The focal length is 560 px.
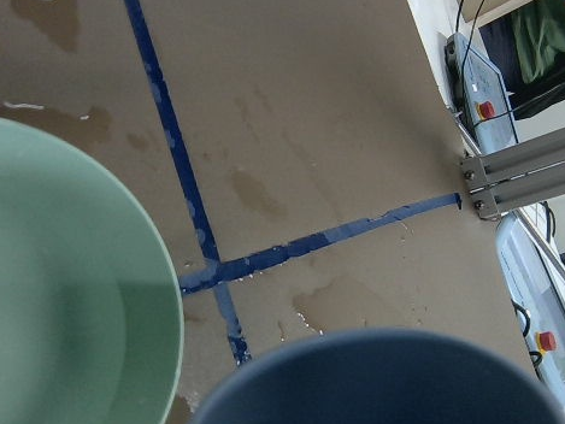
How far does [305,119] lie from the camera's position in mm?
378

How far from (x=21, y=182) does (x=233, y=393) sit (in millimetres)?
100

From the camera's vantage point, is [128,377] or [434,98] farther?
[434,98]

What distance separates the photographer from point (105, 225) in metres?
0.202

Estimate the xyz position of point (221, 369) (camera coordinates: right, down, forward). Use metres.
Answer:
(-0.028, 0.073, 0.260)

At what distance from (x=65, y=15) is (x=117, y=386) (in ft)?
0.536

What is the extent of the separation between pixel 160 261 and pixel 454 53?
89.5 centimetres

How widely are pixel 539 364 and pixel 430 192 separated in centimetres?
46.2

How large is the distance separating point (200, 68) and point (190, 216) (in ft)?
0.294

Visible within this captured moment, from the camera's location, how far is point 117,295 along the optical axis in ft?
0.676

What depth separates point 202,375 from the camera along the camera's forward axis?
252 mm

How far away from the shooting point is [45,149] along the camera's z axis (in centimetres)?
18.2

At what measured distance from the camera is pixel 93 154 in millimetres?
243

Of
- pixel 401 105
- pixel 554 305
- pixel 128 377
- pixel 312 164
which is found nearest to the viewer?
pixel 128 377

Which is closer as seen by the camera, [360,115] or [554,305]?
[360,115]

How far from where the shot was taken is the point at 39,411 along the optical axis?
18.5cm

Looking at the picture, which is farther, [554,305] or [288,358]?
[554,305]

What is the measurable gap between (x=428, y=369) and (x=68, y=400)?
0.118m

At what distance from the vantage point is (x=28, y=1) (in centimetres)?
24.1

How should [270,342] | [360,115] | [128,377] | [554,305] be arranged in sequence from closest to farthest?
[128,377]
[270,342]
[360,115]
[554,305]

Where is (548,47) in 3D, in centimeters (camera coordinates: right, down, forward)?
(68.6, -42.5, 139.1)

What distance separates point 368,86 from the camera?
1.540ft

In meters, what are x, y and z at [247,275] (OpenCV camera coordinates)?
(-0.018, 0.033, 0.294)
